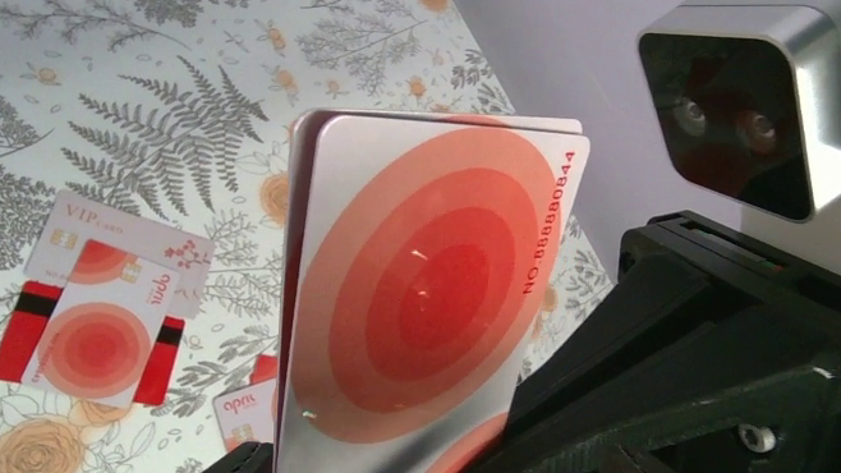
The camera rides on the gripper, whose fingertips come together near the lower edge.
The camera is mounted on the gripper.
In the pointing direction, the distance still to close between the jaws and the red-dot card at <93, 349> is 18.6 cm.
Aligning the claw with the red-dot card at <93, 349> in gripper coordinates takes 19.5 cm to the left and 9.8 cm down.
